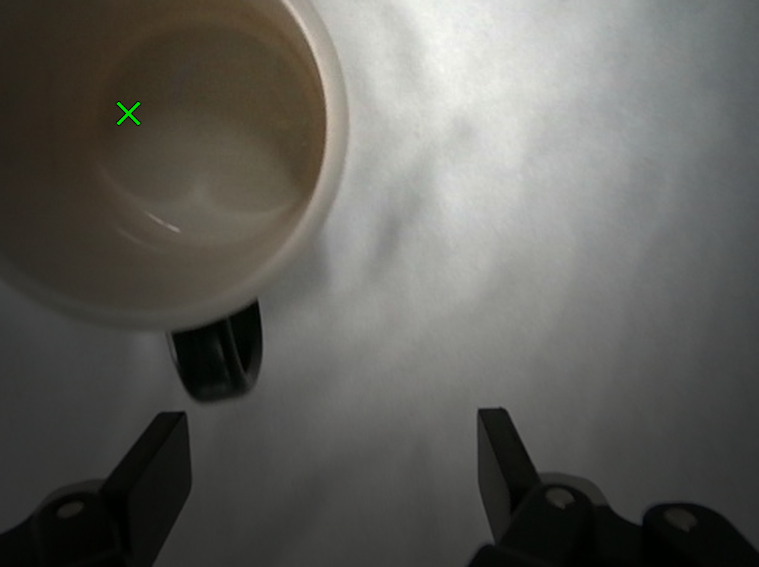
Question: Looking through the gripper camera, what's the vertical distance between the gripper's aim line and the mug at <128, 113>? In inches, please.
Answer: It's 3.4 inches up.

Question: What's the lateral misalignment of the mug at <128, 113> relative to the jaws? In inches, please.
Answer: 3.0 inches to the left to line up with the mug at <128, 113>.

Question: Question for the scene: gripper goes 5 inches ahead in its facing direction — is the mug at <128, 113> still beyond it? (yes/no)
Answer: No.

